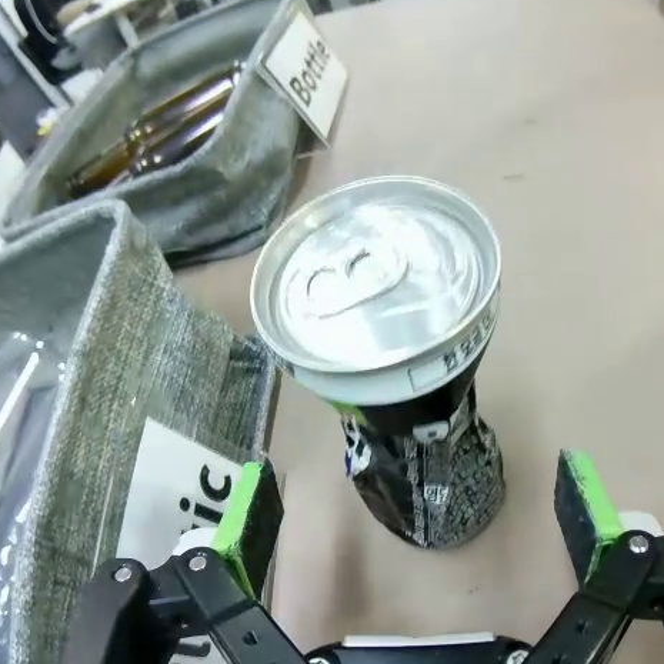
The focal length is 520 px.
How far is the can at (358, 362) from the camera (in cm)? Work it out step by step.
True span: about 4.0 cm
Edge pixels: (279, 364), (478, 360)
Apparent span = sqrt((478 - 279)^2 + (364 - 360)^2) = 199 px
Depth = focal length * true span / apparent span = 520 * 4.0 / 199 = 10.5 cm
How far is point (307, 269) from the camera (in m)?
0.113
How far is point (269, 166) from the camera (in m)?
0.306
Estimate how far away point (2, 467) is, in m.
0.256
